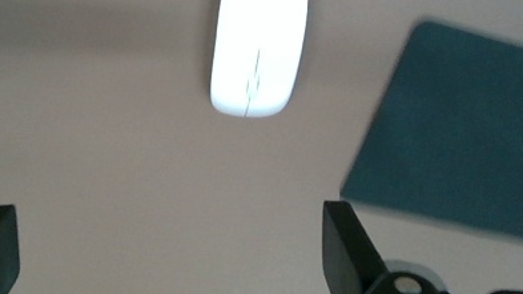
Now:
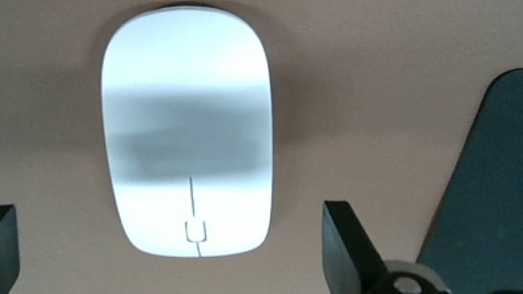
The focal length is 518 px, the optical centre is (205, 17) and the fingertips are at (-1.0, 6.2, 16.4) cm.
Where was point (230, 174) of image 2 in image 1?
[278, 56]
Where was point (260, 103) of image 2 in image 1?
[301, 18]
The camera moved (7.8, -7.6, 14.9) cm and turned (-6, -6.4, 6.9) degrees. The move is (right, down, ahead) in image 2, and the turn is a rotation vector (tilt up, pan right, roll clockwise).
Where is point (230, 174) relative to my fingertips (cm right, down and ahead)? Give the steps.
Same point in image 1: (278, 56)
Lens distortion: small
Corrected for the turn = (278, 56) rotated by (6, 6.4, -6.9) degrees = (339, -11)
Disparity in y = -11 - 174 = -185 px
Pixels from centre = -11 - 17 = -28 px
Depth = (focal length · move down - pixels from centre · move ahead) / disparity = (518 · (-7.6) - (-28) · 14.9) / (-185) = (-3936.8 - (-417.2)) / (-185) = -3519.6 / (-185) = 19.0 cm
Right of the camera = (x - centre x) · depth / focal length = (230 - 205) · 19.0 / 518 = 0.9 cm
Down from the camera = (y - centre y) · depth / focal length = (174 - 17) · 19.0 / 518 = 5.8 cm
Offset = (right, down, depth) - fingertips = (0.9, 5.8, 19.0) - (-1.0, 6.2, 16.4) = (1.9, -0.4, 2.6) cm
Is that point where the fingertips would close? no
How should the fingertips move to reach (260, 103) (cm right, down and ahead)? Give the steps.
Same point in image 1: (301, 18)
Lens distortion: small
Corrected for the turn = (301, 18) rotated by (6, 6.4, -6.9) degrees = (359, -53)
Disparity in y = -53 - 103 = -156 px
Pixels from centre = -53 - 17 = -70 px
Depth = (focal length · move down - pixels from centre · move ahead) / disparity = (518 · (-7.6) - (-70) · 14.9) / (-156) = (-3936.8 - (-1043)) / (-156) = -2893.8 / (-156) = 18.6 cm
Right of the camera = (x - centre x) · depth / focal length = (260 - 205) · 18.6 / 518 = 2.0 cm
Down from the camera = (y - centre y) · depth / focal length = (103 - 17) · 18.6 / 518 = 3.1 cm
Offset = (right, down, depth) - fingertips = (2.0, 3.1, 18.6) - (-1.0, 6.2, 16.4) = (3.0, -3.1, 2.2) cm
Is that point where the fingertips would close? no
